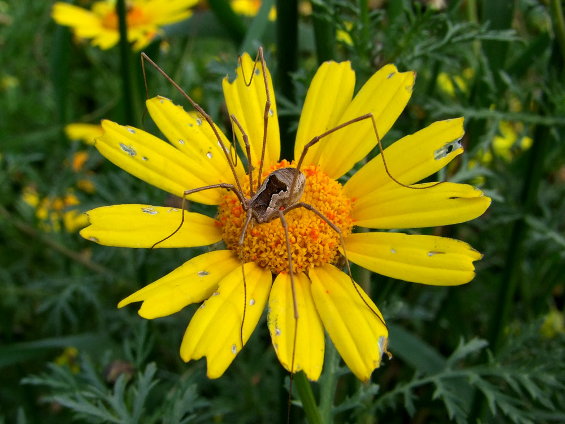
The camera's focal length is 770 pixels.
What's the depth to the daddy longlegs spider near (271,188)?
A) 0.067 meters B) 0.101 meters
B) 0.101 meters
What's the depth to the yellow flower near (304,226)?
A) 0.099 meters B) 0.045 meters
A) 0.099 meters
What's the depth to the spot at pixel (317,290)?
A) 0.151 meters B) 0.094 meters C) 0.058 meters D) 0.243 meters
B) 0.094 meters
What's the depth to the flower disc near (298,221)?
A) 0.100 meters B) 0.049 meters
A) 0.100 meters
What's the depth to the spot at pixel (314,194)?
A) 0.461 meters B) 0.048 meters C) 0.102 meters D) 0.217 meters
C) 0.102 meters
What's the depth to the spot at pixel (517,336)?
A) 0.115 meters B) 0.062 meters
A) 0.115 meters
